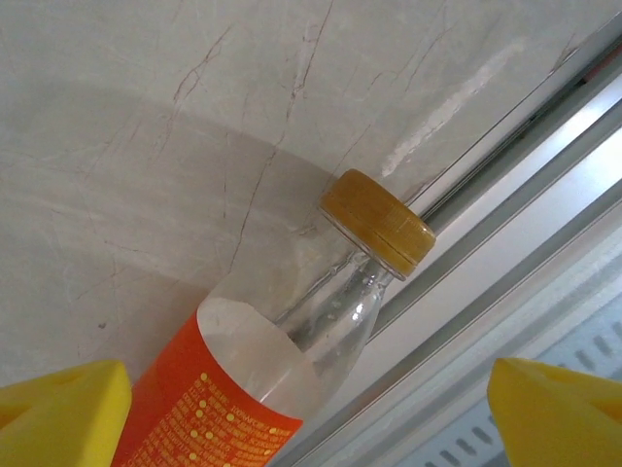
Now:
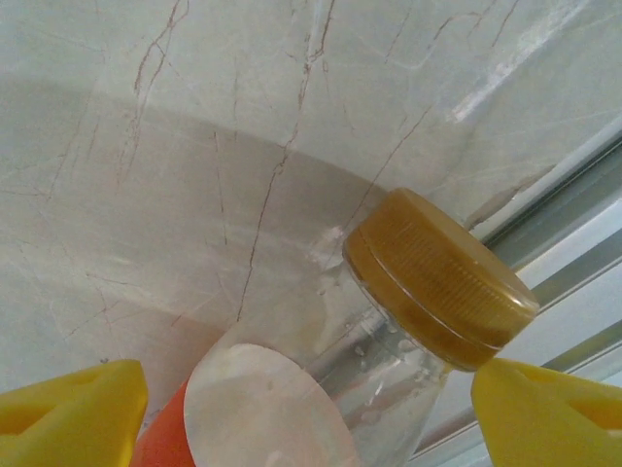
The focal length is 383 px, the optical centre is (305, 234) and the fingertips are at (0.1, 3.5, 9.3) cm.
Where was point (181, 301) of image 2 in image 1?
[181, 266]
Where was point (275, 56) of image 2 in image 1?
[273, 86]
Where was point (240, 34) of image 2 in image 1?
[252, 70]
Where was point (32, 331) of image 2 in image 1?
[41, 296]
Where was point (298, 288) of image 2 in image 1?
[275, 251]
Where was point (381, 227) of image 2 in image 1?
[342, 187]
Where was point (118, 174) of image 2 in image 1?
[148, 159]
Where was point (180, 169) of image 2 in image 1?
[197, 158]
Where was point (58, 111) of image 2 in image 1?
[112, 110]
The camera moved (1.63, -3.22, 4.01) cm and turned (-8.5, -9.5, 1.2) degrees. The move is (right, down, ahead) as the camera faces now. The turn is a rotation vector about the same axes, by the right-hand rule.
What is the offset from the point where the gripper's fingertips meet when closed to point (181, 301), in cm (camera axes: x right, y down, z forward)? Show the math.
Same point in image 1: (181, 266)
Lens distortion: small
Corrected for the turn = (181, 266) rotated by (8.5, 9.5, -1.2) degrees = (248, 211)
Disparity in y = 211 - 301 = -90 px
Pixels from centre = 211 - 234 = -23 px
Depth = (focal length * move down - pixels from centre * move ahead) / disparity = (383 * (-3.22) - (-23) * 4.01) / (-90) = (-1233.26 - (-92.23)) / (-90) = -1141.03 / (-90) = 12.7 cm
Right of the camera = (x - centre x) * depth / focal length = (181 - 305) * 12.7 / 383 = -4.1 cm
Down from the camera = (y - centre y) * depth / focal length = (301 - 234) * 12.7 / 383 = 2.2 cm
Offset = (right, down, depth) - fingertips = (-4.1, 2.2, 12.7) - (0.1, 3.5, 9.3) = (-4.2, -1.3, 3.4) cm
Between the fingers? no
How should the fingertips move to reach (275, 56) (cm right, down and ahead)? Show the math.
Same point in image 1: (273, 86)
Lens distortion: small
Corrected for the turn = (273, 86) rotated by (8.5, 9.5, -1.2) degrees = (333, 16)
Disparity in x = 333 - 275 = 58 px
Pixels from centre = 333 - 305 = 28 px
Depth = (focal length * move right - pixels from centre * move ahead) / disparity = (383 * 1.63 - 28 * 4.01) / 58 = (624.29 - 112.28) / 58 = 512.01 / 58 = 8.8 cm
Right of the camera = (x - centre x) * depth / focal length = (275 - 305) * 8.8 / 383 = -0.7 cm
Down from the camera = (y - centre y) * depth / focal length = (56 - 234) * 8.8 / 383 = -4.1 cm
Offset = (right, down, depth) - fingertips = (-0.7, -4.1, 8.8) - (0.1, 3.5, 9.3) = (-0.8, -7.6, -0.5) cm
Between the fingers? no
